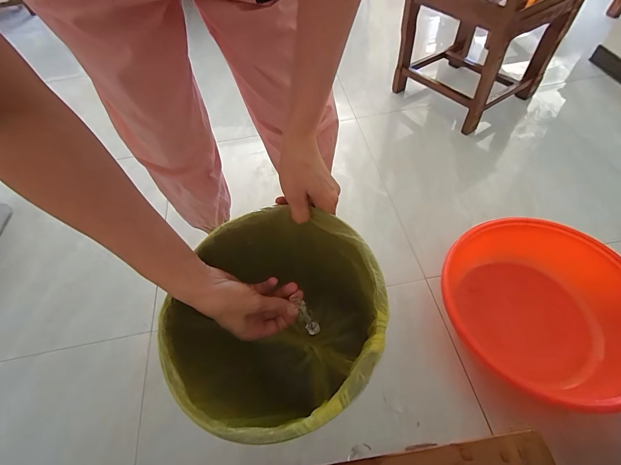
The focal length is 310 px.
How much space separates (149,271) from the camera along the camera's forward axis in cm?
31.0

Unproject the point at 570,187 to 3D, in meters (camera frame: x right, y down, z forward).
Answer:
(0.923, -0.162, 1.112)

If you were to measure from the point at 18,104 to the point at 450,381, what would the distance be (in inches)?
35.61

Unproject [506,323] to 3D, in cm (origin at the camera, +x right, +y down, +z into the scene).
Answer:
(52.0, 24.1, 83.3)

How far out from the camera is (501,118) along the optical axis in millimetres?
1389

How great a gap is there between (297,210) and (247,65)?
0.305m

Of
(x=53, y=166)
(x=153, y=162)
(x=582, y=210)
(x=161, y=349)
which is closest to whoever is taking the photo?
(x=53, y=166)

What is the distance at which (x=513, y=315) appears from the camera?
2.756 feet

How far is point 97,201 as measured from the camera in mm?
284

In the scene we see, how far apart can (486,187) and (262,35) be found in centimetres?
98.2

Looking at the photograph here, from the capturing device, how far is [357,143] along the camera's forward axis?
1.238 metres

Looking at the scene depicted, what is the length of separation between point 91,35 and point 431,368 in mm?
916

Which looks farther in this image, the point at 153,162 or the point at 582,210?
the point at 582,210

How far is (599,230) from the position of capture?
3.407 ft

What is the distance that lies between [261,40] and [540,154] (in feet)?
4.092

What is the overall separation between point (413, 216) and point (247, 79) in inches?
28.58

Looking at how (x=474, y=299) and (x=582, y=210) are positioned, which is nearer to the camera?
(x=474, y=299)

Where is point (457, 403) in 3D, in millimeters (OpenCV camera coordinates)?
(345, 403, 738)

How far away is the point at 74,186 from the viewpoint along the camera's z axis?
0.273 meters

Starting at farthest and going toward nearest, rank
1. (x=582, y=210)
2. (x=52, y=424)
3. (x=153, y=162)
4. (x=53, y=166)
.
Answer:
(x=582, y=210) → (x=52, y=424) → (x=153, y=162) → (x=53, y=166)

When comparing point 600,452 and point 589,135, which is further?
point 589,135

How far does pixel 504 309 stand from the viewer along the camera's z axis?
0.852 m

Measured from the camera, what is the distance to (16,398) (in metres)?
0.795
